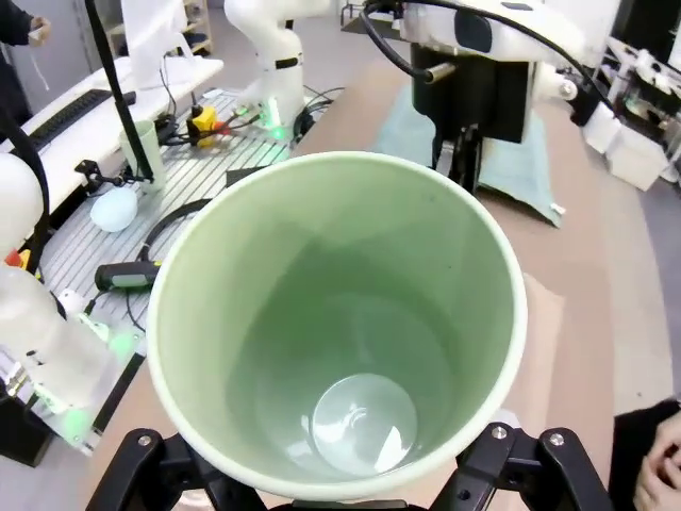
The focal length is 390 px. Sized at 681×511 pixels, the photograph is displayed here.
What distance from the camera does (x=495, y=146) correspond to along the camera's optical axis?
0.720 m

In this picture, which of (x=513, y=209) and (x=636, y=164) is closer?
(x=513, y=209)

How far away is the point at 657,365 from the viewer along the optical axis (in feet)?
4.497

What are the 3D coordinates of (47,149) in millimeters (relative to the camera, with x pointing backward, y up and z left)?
(-836, 333, 858)

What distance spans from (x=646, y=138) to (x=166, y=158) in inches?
115.05

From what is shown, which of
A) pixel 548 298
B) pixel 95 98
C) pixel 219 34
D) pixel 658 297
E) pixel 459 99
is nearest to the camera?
pixel 459 99

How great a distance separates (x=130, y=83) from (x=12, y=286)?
990 millimetres

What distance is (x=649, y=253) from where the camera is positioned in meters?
1.790

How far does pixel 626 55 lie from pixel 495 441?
10.966ft

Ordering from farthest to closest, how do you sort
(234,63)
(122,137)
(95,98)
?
1. (234,63)
2. (95,98)
3. (122,137)

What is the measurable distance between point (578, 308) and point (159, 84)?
1247 mm

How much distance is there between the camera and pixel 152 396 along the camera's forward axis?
396 millimetres

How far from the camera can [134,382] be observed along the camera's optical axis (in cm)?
40.4

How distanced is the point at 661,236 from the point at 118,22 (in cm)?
418.2

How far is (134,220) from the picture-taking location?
761 millimetres

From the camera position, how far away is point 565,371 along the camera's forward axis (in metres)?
0.435

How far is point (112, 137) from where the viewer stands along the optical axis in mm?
861

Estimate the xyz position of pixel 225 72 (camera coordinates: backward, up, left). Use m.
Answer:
(-2.785, 1.575, 0.988)

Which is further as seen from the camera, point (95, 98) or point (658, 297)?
point (658, 297)

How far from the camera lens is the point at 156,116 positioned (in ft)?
3.125

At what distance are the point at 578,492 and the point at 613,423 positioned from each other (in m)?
0.461

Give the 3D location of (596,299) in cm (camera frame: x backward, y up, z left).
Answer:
(-50.7, -5.3, -38.7)
